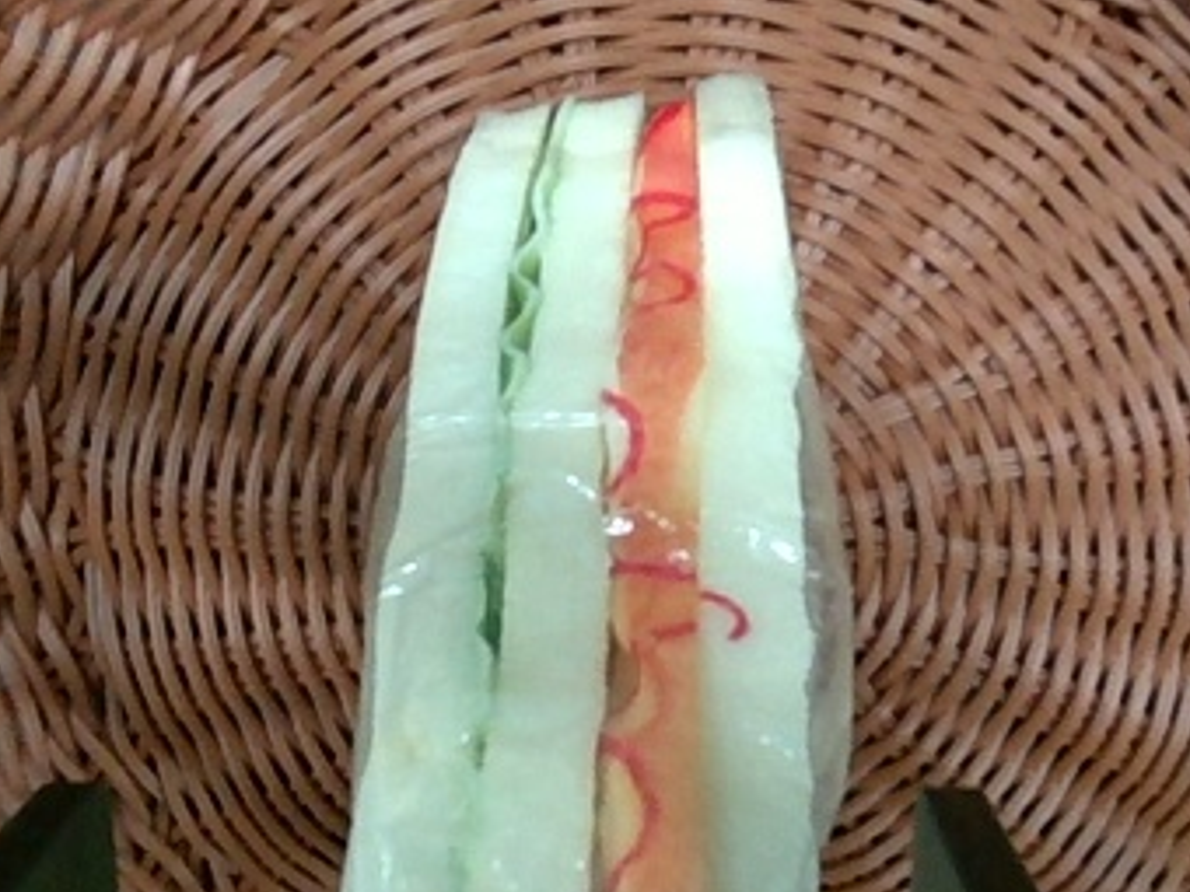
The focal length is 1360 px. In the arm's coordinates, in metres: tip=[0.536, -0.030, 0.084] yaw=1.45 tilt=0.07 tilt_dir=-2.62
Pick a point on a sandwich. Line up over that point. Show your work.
Sandwich: pixel (600, 708)
Spot straight below the gripper: (524, 809)
Offset right in the picture ≈ 0.010 m
Offset up in the picture ≈ 0.019 m
Picture right, in the arm's axes = (cos(yaw), sin(yaw)) = (cos(1.45), sin(1.45)) = (0.121, 0.993)
Picture up, in the arm's axes = (-sin(yaw), cos(yaw)) = (-0.993, 0.121)
Move = offset right · picture right + offset up · picture up = 0.010 · (0.121, 0.993) + 0.019 · (-0.993, 0.121) = (-0.018, 0.012) m
New position = tip + move = (0.536, -0.030) + (-0.018, 0.012) = (0.518, -0.018) m
Distance to move = √((-0.018)² + 0.012²) = 0.022 m
Lined up already (within 0.02 m)? 0.022 ≥ 0.02, so no
